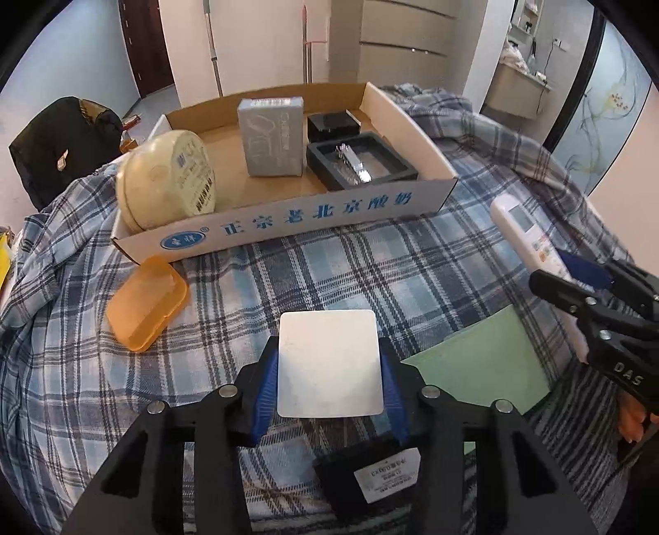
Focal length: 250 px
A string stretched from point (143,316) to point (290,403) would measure 10.0 cm.
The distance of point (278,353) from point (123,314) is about 10.6 cm.
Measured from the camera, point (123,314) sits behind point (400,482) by 3.4 cm.
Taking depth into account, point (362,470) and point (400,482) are 1.9 cm apart.
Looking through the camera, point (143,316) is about 11.9 cm away.
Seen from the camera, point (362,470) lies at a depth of 8.8 cm.
